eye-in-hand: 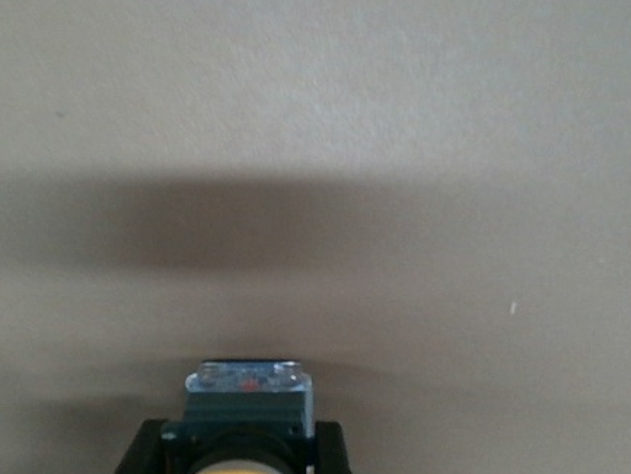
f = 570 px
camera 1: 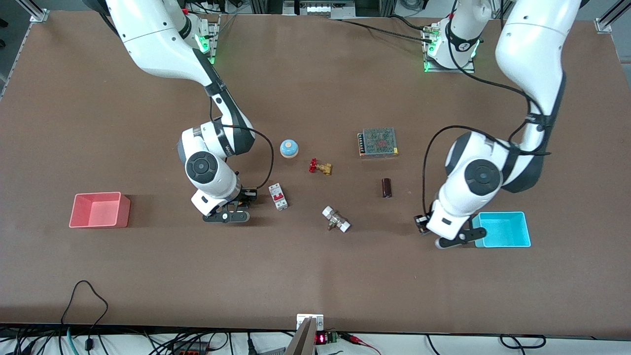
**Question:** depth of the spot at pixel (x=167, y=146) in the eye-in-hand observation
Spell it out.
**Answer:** one hundred seventy-one millimetres

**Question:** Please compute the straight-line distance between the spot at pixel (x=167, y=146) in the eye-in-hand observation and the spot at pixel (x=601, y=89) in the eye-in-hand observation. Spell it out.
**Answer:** one hundred thirty-three millimetres

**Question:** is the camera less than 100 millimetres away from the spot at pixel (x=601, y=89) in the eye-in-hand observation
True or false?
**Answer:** false

